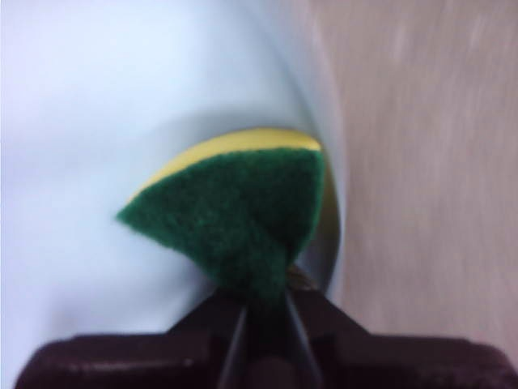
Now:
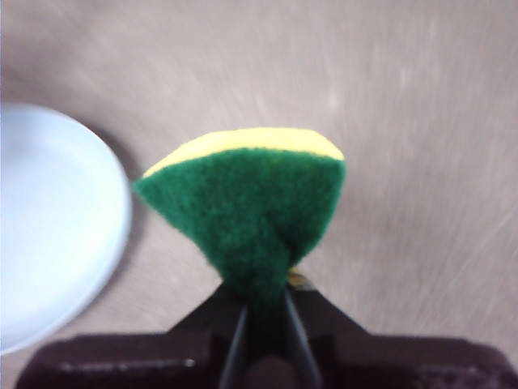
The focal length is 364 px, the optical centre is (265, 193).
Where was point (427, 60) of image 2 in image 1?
[498, 34]
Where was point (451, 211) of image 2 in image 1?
[501, 207]
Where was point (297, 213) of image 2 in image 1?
moved
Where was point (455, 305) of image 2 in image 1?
[493, 305]
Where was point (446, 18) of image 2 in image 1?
out of view
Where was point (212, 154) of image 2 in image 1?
moved
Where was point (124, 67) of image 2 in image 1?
out of view
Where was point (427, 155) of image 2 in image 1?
[487, 141]
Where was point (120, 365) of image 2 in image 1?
on the gripper
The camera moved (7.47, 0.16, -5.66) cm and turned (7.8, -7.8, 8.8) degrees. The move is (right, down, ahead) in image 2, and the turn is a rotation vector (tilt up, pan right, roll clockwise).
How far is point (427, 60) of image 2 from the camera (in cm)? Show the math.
Same point in image 1: (498, 34)
Lens distortion: small
Without the rotation = (498, 34) rotated by (-7.8, 7.8, -8.8) degrees = (533, 40)
Shift in x = 533 - 427 = 106 px
Pixels from centre = 533 - 265 = 268 px
Depth = (focal length * move right - pixels from centre * move ahead) / shift = (364 * 7.47 - 268 * (-5.66)) / 106 = (2719.08 - (-1516.88)) / 106 = 4235.96 / 106 = 40.0 cm
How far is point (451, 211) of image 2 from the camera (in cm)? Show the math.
Same point in image 1: (501, 207)
Lens distortion: small
Without the rotation = (501, 207) rotated by (-7.8, 7.8, -8.8) degrees = (584, 216)
Shift in x = 584 - 451 = 133 px
Pixels from centre = 584 - 265 = 319 px
Depth = (focal length * move right - pixels from centre * move ahead) / shift = (364 * 7.47 - 319 * (-5.66)) / 133 = (2719.08 - (-1805.54)) / 133 = 4524.62 / 133 = 34.0 cm
